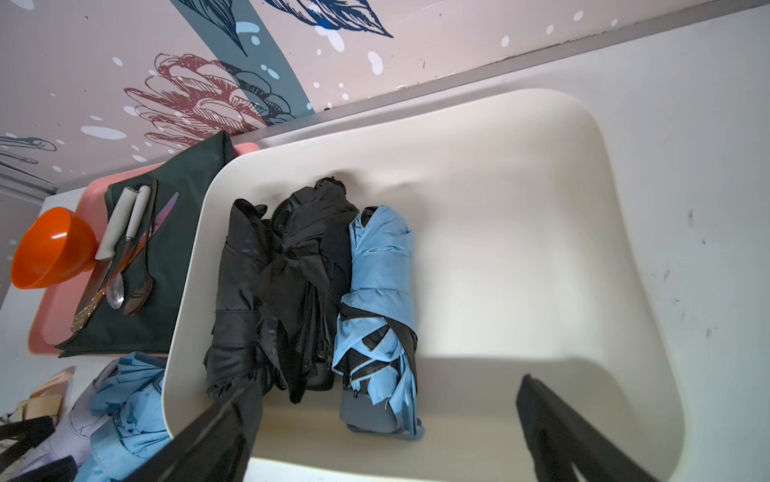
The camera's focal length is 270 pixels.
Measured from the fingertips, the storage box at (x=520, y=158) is twenty-five centimetres away.
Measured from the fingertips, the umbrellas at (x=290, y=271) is sixteen centimetres away.
